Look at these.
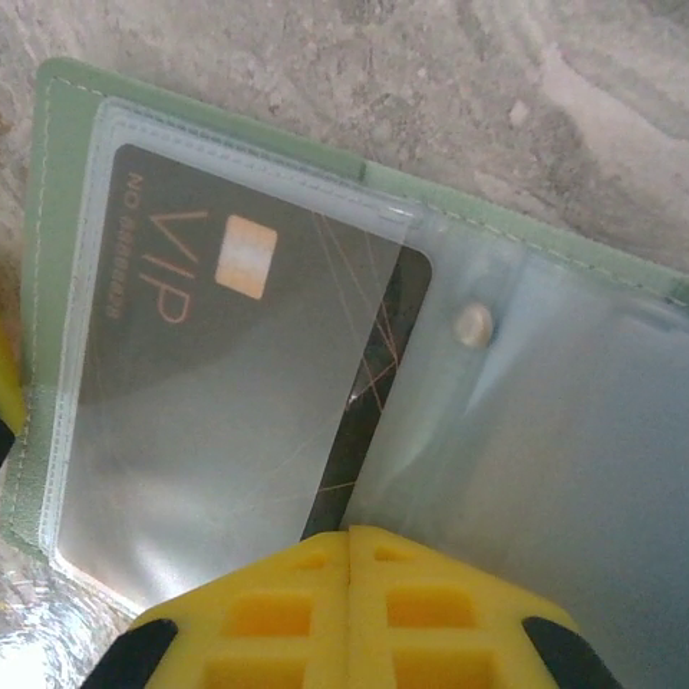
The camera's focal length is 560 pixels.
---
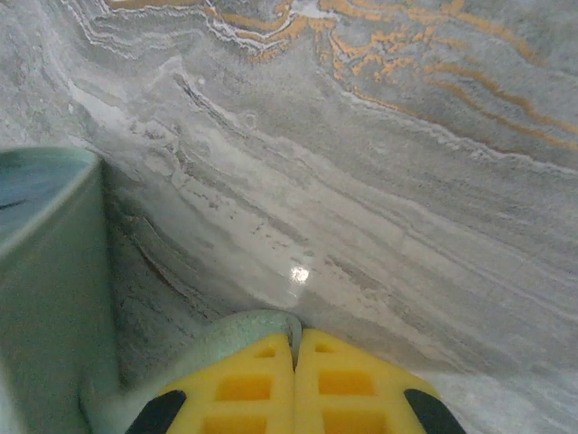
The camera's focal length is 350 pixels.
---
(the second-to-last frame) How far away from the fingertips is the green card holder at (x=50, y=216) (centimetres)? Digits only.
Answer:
8.6
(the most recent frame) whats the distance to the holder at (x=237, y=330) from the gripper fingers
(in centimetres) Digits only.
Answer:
1.9
